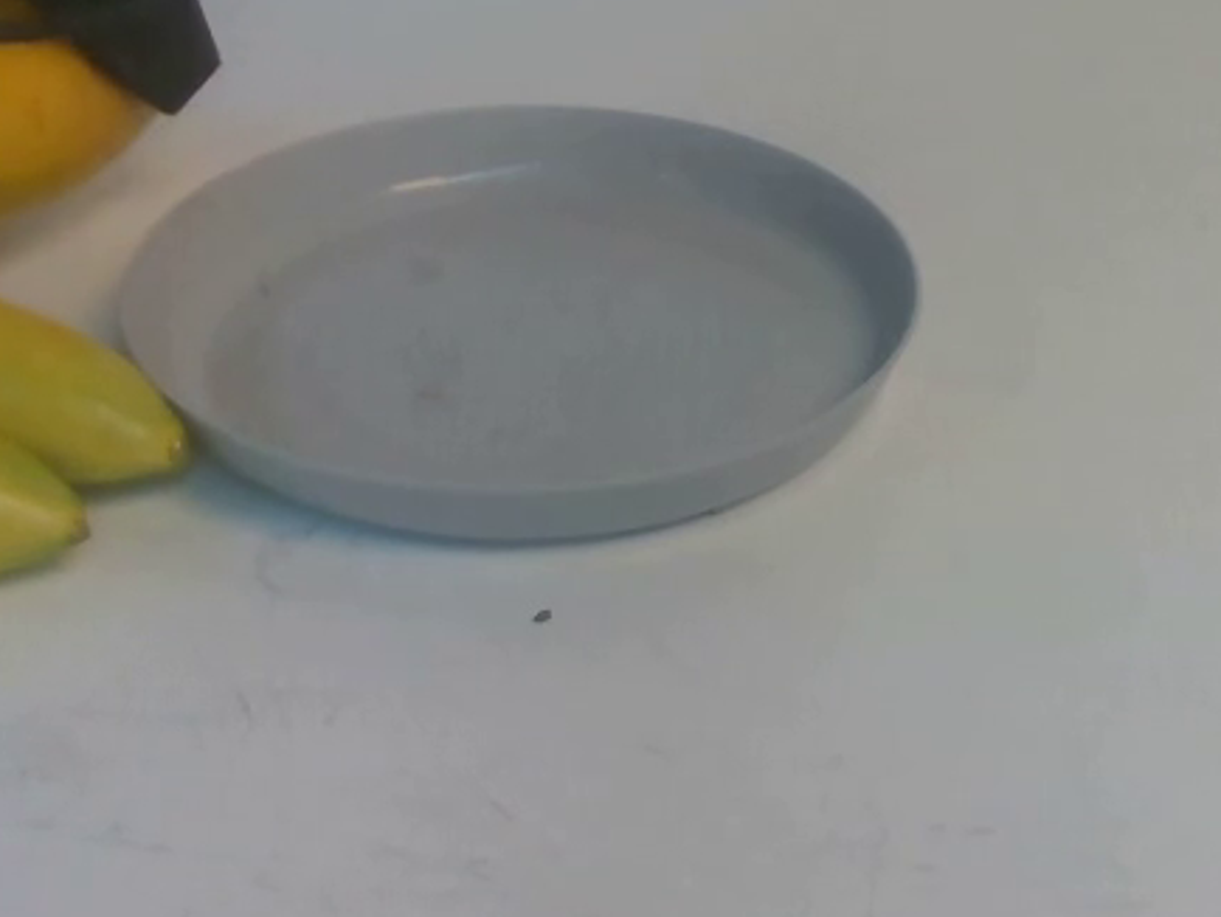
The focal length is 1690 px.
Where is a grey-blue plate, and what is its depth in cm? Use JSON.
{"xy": [516, 316], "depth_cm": 45.6}
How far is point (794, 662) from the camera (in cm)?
36.3
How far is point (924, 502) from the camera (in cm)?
40.9
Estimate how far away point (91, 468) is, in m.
0.380
